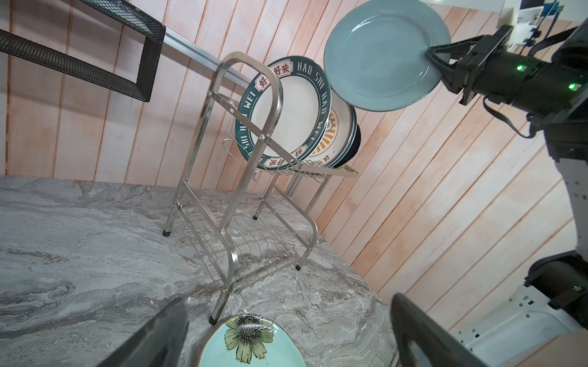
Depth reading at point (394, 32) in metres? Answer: about 0.366 meters
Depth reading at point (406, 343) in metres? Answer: about 0.082 meters
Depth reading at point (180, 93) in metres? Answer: about 0.560 meters
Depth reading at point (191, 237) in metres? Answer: about 0.520 meters
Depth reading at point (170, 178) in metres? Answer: about 0.650 meters
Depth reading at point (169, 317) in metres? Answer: about 0.081 meters
